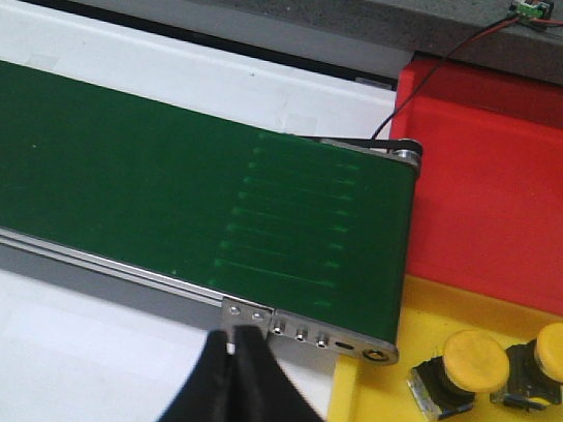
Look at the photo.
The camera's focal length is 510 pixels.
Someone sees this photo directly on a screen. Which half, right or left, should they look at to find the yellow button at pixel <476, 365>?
right
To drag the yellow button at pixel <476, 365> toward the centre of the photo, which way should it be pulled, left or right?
left
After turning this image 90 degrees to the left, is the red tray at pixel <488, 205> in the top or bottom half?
top
